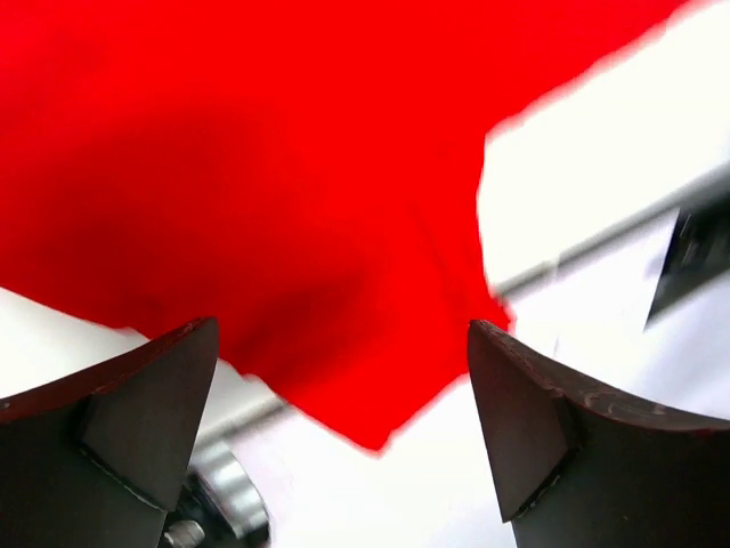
Q1. Which side would I find the spread t-shirt at (264, 194) on relative to my fingers, left or right? Reply in plain English.
A1. It's left for the spread t-shirt at (264, 194).

Q2. Forward distance along the tool axis, fingertips to the spread t-shirt at (264, 194)? Reply in plain English.
A2. About 3.0 inches along the axis.

